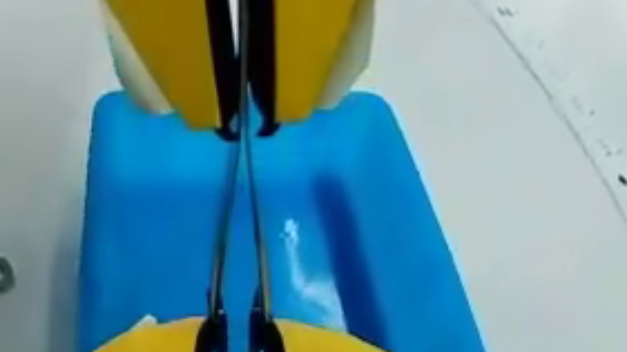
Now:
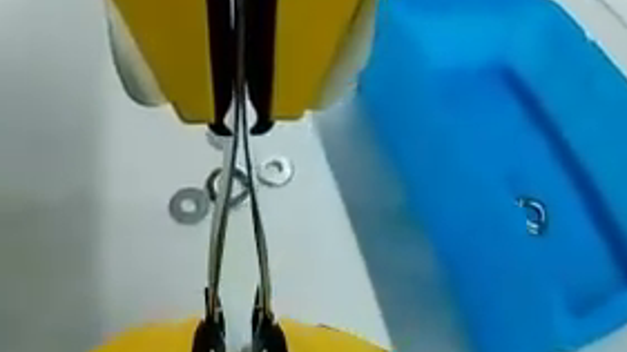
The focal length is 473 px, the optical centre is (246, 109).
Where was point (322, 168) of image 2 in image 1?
[43, 281]
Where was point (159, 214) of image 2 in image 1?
out of view
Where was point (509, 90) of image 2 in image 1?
[321, 208]
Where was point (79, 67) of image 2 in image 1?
out of view
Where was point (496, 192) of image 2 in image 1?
out of view
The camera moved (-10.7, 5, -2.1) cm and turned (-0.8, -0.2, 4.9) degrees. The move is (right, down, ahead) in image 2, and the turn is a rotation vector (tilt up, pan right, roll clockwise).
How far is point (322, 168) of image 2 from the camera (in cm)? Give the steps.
Same point in image 1: (43, 281)
Lens distortion: too large to triangulate
Depth ~ 19.2 cm
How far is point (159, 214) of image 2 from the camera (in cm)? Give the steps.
Same point in image 1: out of view, so can't triangulate
Depth ~ 17.2 cm
